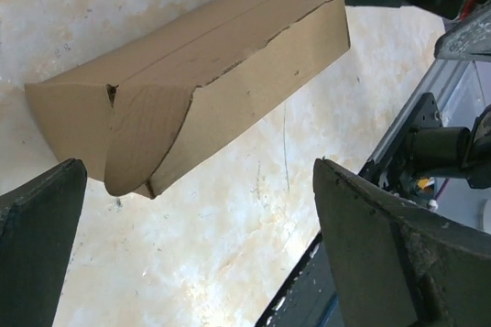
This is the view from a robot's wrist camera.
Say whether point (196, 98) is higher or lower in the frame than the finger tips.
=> Higher
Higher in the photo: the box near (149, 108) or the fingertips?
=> The box near (149, 108)
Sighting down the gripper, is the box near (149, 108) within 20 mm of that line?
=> No
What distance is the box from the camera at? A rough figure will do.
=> 126 mm
